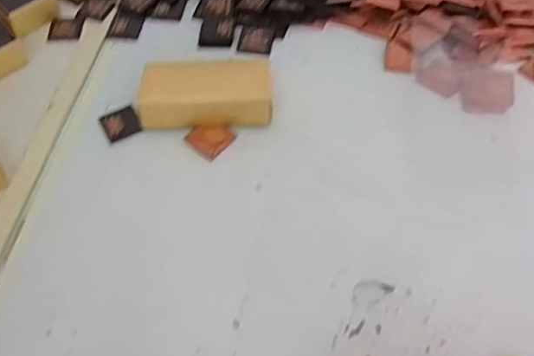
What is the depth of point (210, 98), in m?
0.515
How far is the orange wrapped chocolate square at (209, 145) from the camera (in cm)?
51.0
